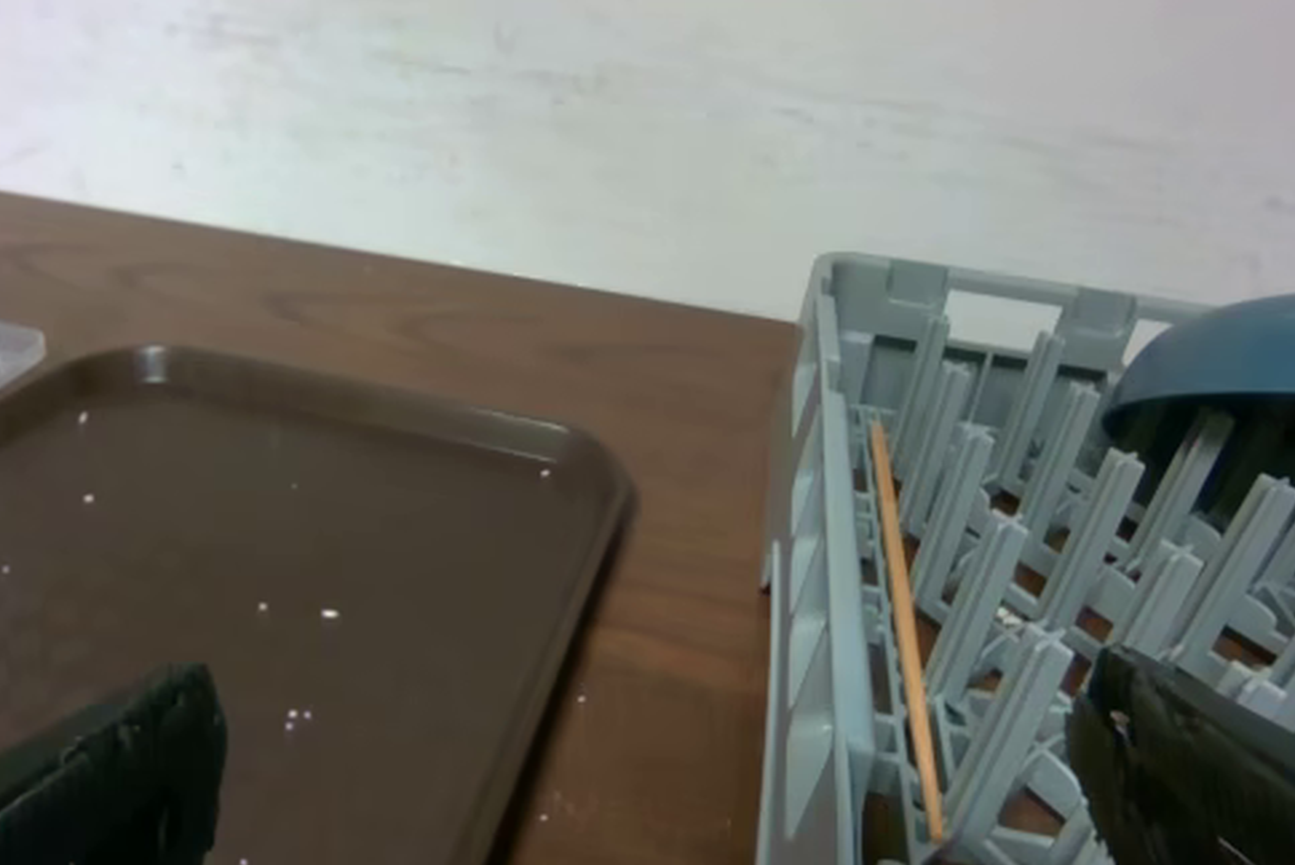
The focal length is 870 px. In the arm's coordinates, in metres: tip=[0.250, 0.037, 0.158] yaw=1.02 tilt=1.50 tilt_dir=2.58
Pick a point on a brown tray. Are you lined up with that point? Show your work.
Brown tray: pixel (188, 550)
Spot straight below the gripper: below the image
Gap right in the image ≈ -0.171 m
Gap up in the image ≈ 0.213 m
Image right, in the arm's axes = (cos(yaw), sin(yaw)) = (cos(1.02), sin(1.02)) = (0.523, 0.852)
Image up, in the arm's axes = (-sin(yaw), cos(yaw)) = (-0.852, 0.523)
Move = gap right × image right + gap up × image up = -0.171 × (0.523, 0.852) + 0.213 × (-0.852, 0.523) = (-0.271, -0.034) m
New position = tip + move = (0.250, 0.037) + (-0.271, -0.034) = (-0.021, 0.003) m
Length of the move = √((-0.271)² + (-0.034)²) = 0.273 m
Lined up (within 0.02 m)? 0.273 ≥ 0.02, so no
